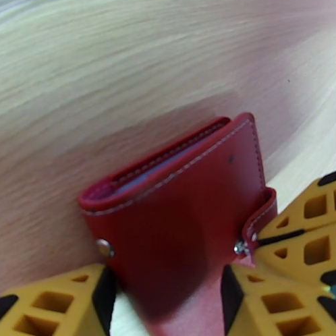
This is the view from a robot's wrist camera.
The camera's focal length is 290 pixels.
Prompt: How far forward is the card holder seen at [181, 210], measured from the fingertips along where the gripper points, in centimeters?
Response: 1.0 cm along the approach axis.

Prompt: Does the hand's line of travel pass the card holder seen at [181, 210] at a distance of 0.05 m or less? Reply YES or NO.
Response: YES

